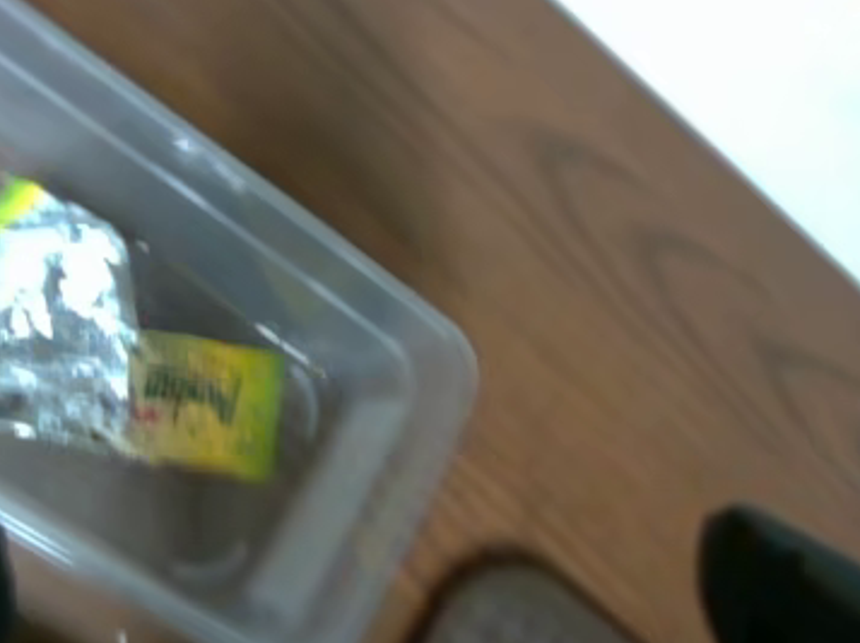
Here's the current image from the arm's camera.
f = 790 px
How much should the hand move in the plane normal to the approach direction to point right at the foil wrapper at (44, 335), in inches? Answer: Left by 4.5 inches, then down by 3.1 inches.
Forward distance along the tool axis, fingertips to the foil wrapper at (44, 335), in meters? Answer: Roughly 0.183 meters.
